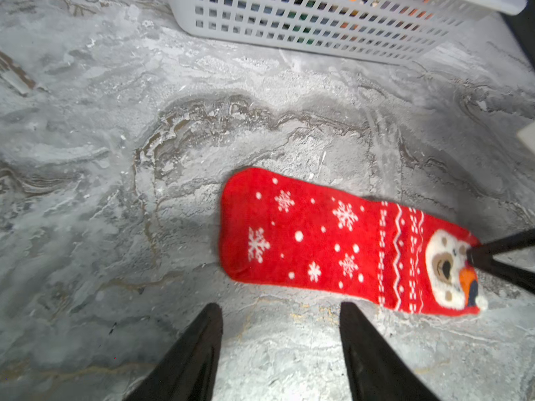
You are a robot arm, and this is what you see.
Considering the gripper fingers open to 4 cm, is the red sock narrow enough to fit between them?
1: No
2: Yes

1: No

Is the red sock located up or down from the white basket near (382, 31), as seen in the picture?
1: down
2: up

1: down

